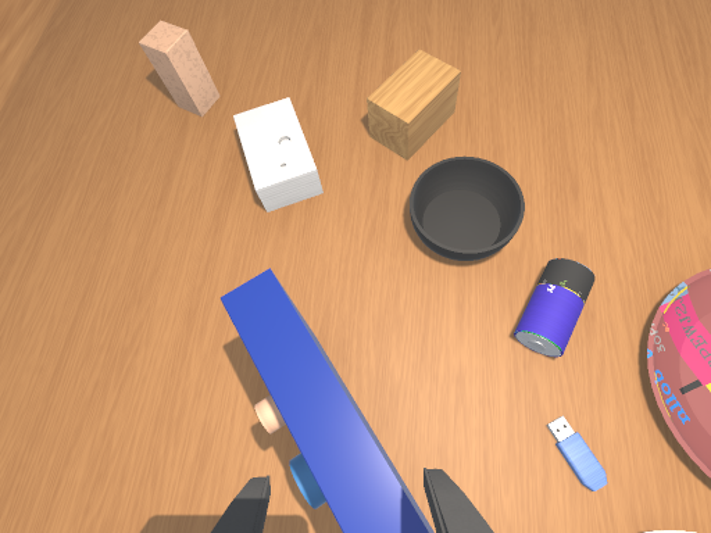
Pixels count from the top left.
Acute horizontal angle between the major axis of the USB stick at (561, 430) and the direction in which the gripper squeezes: 65°
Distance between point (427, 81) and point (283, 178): 5.6 inches
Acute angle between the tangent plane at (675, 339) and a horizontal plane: 24°
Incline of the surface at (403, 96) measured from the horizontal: 0°
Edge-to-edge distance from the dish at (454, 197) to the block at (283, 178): 3.0 inches
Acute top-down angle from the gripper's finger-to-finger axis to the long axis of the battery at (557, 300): 56°
